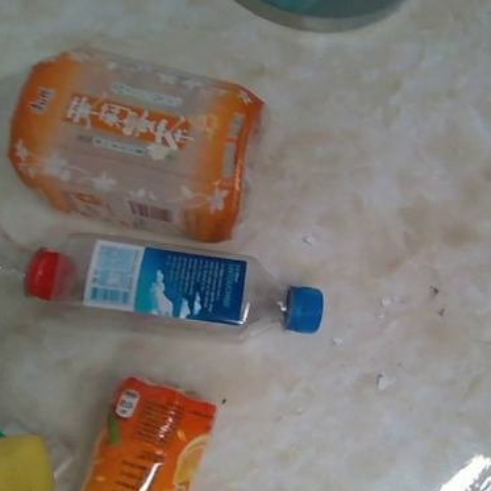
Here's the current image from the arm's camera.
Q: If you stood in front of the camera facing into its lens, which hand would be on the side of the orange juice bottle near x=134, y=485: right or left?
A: right
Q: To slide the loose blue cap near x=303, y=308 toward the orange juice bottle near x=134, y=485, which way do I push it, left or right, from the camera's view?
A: left
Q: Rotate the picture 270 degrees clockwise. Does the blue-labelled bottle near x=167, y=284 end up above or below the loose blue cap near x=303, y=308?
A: below
